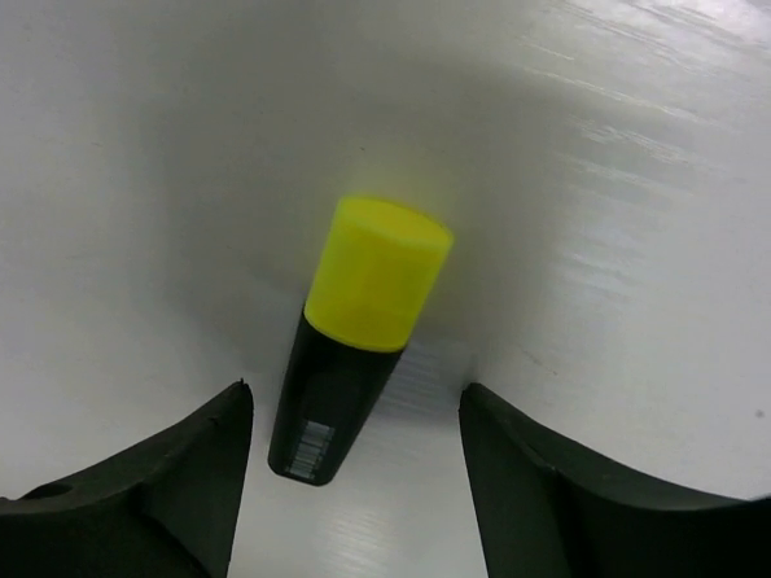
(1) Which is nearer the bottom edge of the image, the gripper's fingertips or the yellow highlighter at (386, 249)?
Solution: The gripper's fingertips are nearer the bottom of the image than the yellow highlighter at (386, 249).
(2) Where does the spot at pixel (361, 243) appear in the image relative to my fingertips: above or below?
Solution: In the image, the spot at pixel (361, 243) is above the fingertips.
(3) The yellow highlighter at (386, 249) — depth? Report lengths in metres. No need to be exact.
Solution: Looks like 0.11 meters.
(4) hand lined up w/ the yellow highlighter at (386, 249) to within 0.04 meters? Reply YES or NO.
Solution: NO
